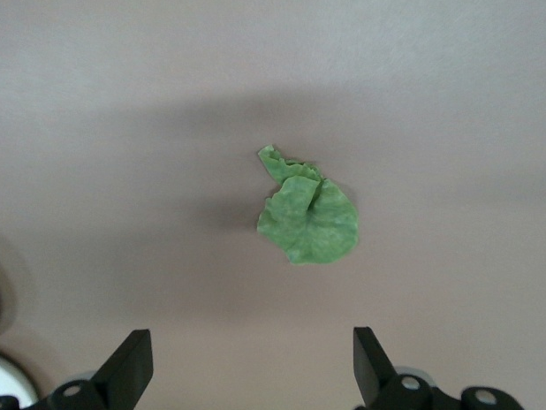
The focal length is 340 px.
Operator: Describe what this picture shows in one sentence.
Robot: A crumpled green leaf-like piece lies on a smooth, pale surface, with parts of a black gripper visible along the bottom edge.
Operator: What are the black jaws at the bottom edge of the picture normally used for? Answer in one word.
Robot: Gripping
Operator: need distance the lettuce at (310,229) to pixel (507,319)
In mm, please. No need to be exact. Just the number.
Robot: 255
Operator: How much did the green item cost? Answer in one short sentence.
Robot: I can't tell its price from the photo.
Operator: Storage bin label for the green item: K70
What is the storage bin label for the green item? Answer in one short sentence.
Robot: The storage bin label is K70.
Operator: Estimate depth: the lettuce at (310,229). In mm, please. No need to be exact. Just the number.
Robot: 374
